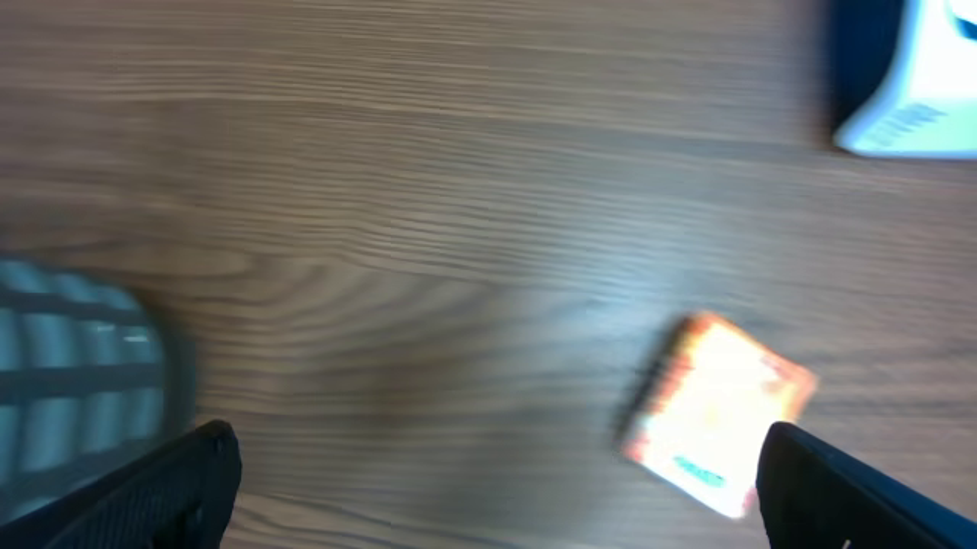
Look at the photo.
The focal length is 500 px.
After going 4 cm forward, am I still short of the small orange packet? -> yes
How far does the small orange packet sit to either side of the jaws? Round it. -> 11 cm right
